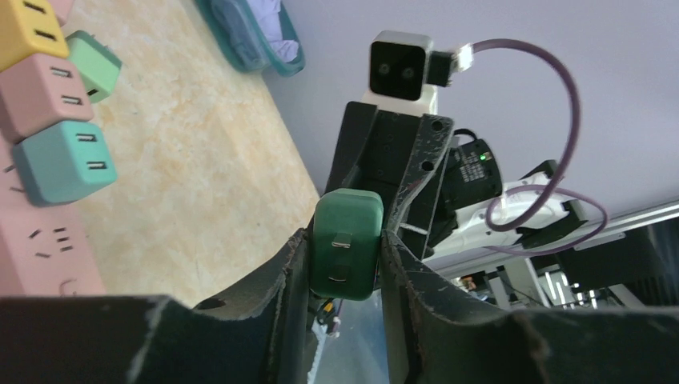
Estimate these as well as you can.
Question: Scanning the photo bottom row first and moving up, which gets encountered earlier, the pink power strip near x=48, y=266 or the teal plug near x=62, y=156?
Answer: the pink power strip

Question: Turn the image upside down: which of the pink power strip or the teal plug near x=62, y=156 would now appear lower?
Answer: the teal plug

